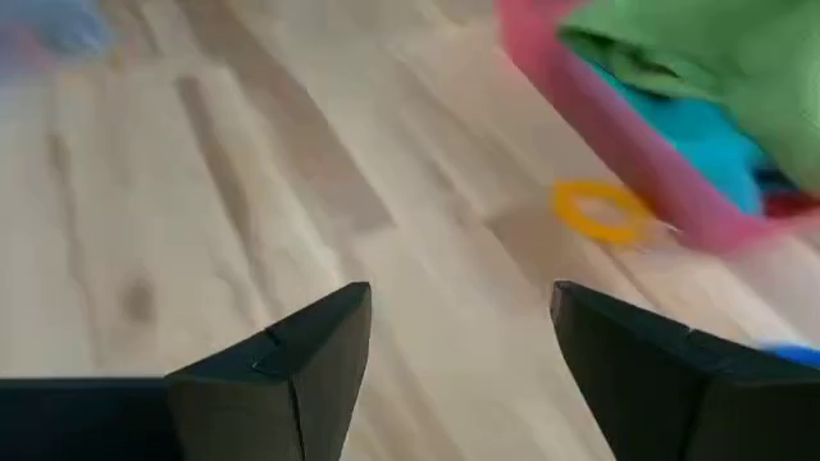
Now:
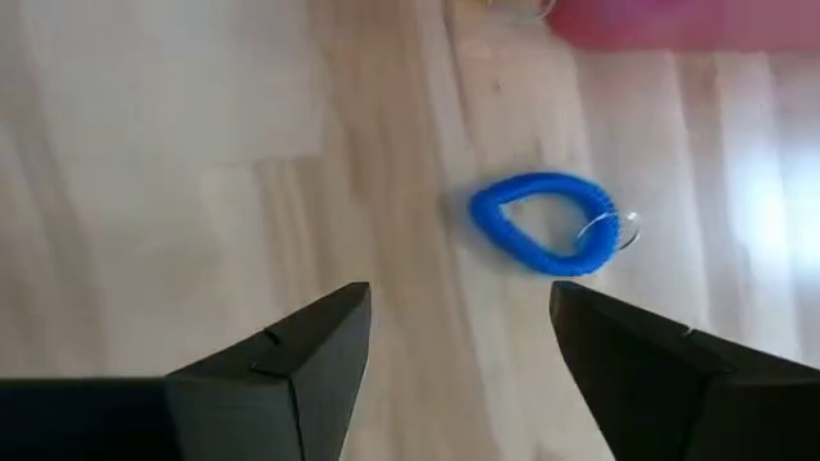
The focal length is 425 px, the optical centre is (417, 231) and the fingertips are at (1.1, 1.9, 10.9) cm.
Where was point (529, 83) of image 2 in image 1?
[700, 292]
